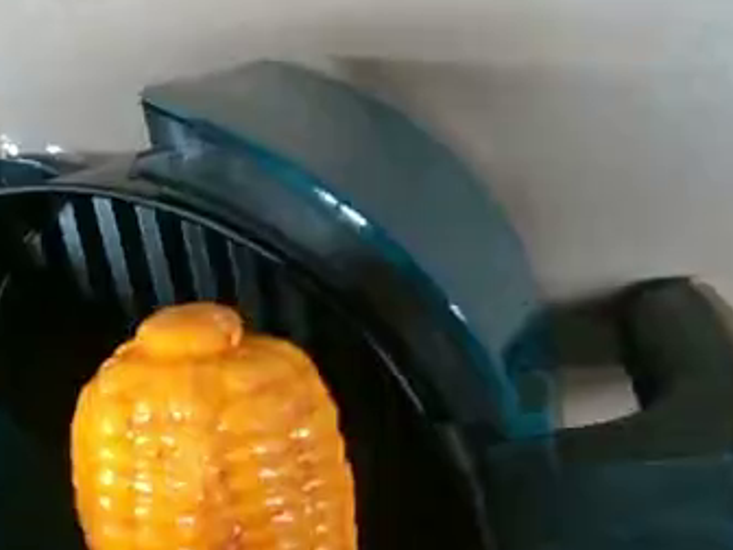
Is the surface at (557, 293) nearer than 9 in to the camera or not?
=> no
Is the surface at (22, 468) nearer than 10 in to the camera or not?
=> yes
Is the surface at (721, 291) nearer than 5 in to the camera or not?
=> no
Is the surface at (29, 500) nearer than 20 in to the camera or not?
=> yes
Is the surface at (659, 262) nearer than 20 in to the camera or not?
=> yes
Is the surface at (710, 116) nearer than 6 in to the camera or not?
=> no
